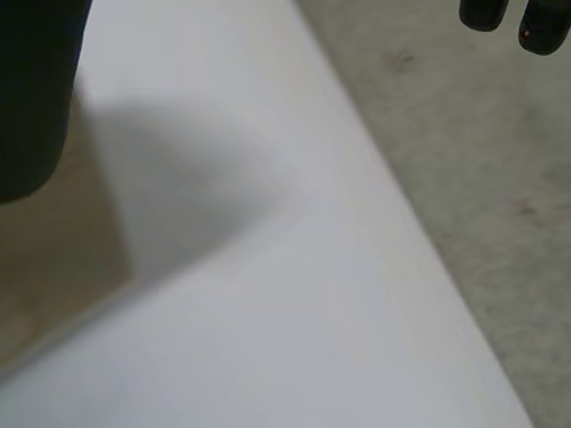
Question: When you look at this picture and think about how far things are from the camera, which would you say is nearer, point (163, 343) or point (400, 392)?
Answer: Point (163, 343)

Question: how about point (533, 166), is it farther than 73 cm from the camera
Answer yes or no.
Answer: No

Question: What's the distance to point (118, 246) from the camera position?
Answer: 21.4 cm

Question: I'm wondering how far point (69, 412) is from point (120, 251).
Answer: 6.4 cm

Question: How far off is point (352, 140) from whoever took this picture?
Answer: 52.1 cm

Question: point (120, 251) or point (69, 412) nearer to camera
Answer: Point (69, 412)

